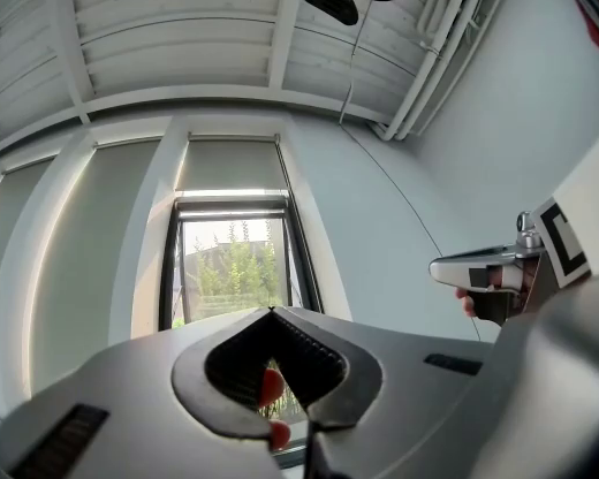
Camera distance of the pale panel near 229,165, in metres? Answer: about 1.085 m
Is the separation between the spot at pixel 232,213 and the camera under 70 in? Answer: yes
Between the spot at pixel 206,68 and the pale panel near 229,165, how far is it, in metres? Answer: about 0.858 m
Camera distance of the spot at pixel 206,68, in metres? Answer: about 0.855 m
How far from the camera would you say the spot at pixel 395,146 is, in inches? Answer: about 63.3 in
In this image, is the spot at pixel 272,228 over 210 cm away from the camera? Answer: no
